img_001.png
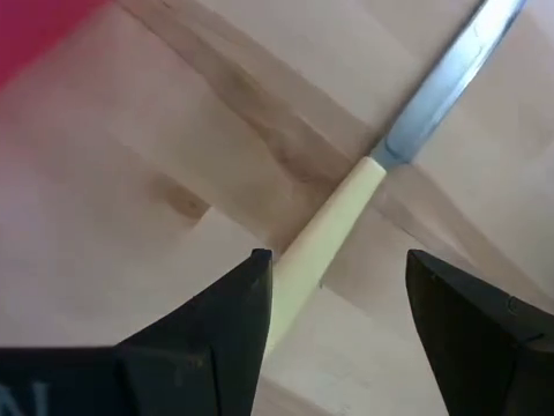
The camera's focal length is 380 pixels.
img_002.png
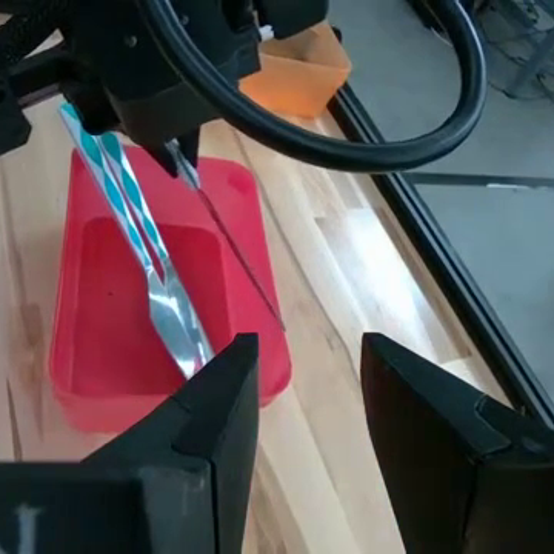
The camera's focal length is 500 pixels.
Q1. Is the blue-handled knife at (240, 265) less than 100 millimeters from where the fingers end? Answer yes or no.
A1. No.

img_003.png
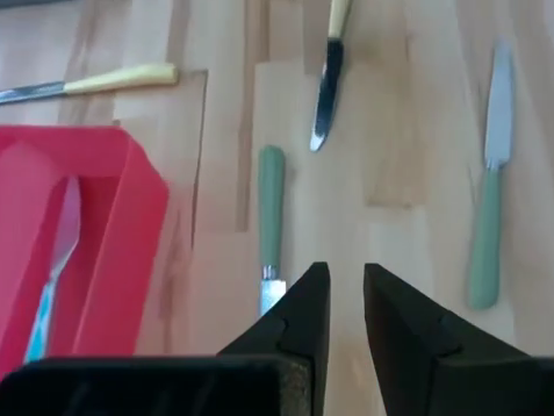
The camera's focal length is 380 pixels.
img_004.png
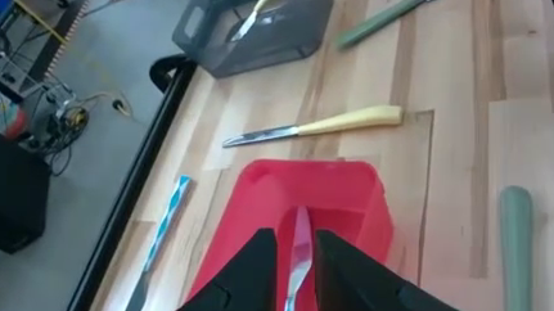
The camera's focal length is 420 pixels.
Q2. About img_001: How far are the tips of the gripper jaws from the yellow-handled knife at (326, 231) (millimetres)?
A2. About 34 millimeters from the yellow-handled knife at (326, 231).

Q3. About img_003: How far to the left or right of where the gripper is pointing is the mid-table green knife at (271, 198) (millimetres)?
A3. Just about 42 millimeters left.

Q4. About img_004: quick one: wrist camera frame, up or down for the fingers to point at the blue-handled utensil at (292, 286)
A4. Shift down.

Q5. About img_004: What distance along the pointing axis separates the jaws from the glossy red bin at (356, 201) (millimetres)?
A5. Close to 221 millimeters.

